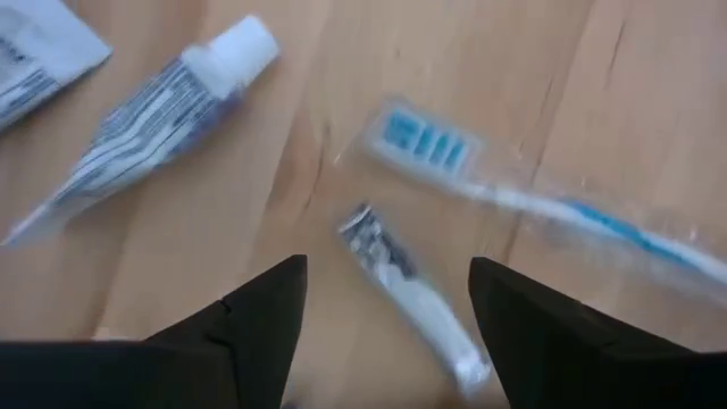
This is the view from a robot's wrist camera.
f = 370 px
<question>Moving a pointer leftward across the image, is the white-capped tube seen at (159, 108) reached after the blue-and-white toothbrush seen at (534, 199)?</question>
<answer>yes</answer>
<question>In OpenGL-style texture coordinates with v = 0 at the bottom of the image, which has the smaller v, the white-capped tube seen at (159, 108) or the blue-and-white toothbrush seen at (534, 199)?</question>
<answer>the blue-and-white toothbrush</answer>
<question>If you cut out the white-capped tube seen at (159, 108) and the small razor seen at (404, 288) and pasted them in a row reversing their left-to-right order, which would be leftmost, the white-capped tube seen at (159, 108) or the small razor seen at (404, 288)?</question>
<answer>the small razor</answer>
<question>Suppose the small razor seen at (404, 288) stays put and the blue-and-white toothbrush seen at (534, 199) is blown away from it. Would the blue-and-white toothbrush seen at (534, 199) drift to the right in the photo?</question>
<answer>yes</answer>
